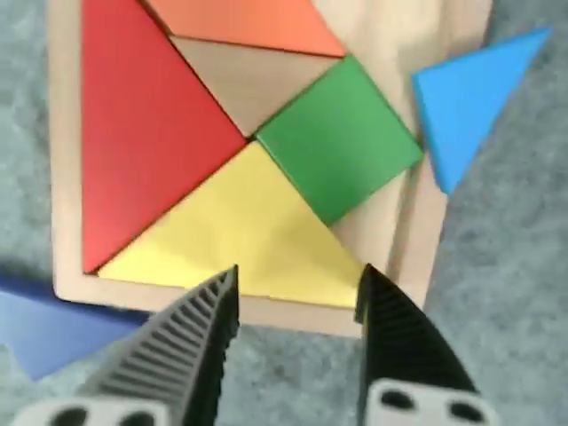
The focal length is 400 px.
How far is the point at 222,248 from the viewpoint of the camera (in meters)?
0.133

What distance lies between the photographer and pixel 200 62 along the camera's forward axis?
116 millimetres

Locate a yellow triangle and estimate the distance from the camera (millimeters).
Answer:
(249, 231), 131 millimeters

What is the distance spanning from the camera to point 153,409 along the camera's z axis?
0.073 m

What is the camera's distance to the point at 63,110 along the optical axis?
0.401 ft

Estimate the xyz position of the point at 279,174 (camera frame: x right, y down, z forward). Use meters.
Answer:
(0.001, -0.011, 0.125)

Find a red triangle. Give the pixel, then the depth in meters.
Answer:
(143, 133), 0.124 meters

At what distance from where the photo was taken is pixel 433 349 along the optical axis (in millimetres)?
90

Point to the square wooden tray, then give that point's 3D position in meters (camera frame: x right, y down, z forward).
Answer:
(67, 177), at (-0.066, -0.010, 0.128)

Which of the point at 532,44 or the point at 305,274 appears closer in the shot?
the point at 532,44

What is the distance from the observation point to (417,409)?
7.1 centimetres

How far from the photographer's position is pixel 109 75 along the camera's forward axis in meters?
0.119

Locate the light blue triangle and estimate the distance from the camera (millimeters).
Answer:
[461,98], 109 millimeters

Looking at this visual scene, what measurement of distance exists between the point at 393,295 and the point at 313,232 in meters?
0.034

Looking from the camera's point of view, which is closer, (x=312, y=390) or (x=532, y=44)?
(x=532, y=44)

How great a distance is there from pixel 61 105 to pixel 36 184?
2.9 cm

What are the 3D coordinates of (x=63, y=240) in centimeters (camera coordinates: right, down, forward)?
(-7.0, 1.0, 13.3)

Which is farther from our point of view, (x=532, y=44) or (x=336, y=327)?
(x=336, y=327)

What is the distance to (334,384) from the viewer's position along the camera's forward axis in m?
0.148

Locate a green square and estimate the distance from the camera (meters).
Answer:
(337, 151), 0.122 meters

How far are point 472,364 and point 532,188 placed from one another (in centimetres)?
6.6
